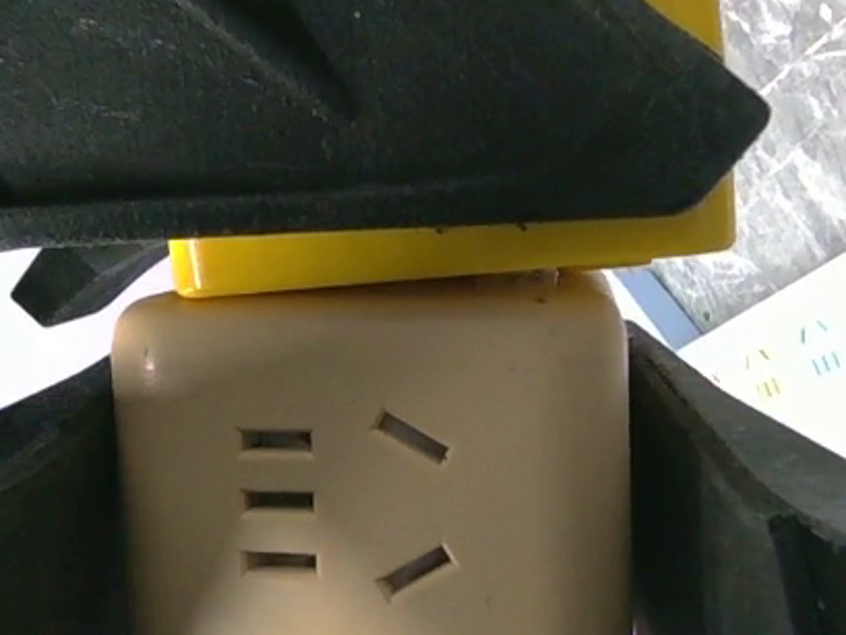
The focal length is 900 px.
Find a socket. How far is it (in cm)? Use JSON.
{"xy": [373, 431], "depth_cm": 9.2}
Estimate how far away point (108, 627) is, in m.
0.099
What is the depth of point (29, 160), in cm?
8.3
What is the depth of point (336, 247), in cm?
9.1
